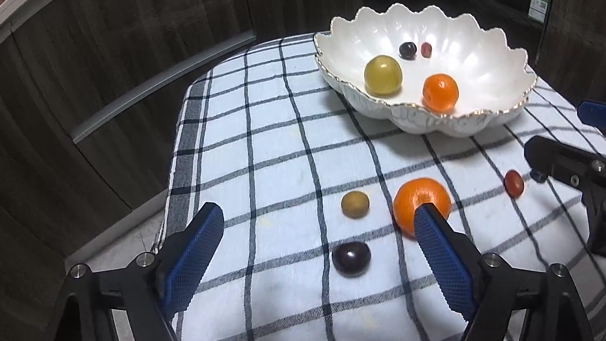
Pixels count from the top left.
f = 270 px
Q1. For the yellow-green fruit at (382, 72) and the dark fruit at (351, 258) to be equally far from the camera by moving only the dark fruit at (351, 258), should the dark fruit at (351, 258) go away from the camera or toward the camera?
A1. Away from the camera

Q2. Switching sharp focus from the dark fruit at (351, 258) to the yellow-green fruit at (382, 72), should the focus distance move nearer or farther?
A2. Farther

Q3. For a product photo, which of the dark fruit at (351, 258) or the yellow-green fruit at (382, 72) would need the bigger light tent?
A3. The yellow-green fruit

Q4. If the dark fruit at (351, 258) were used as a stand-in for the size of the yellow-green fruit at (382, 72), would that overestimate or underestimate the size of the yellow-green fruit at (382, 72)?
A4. Underestimate

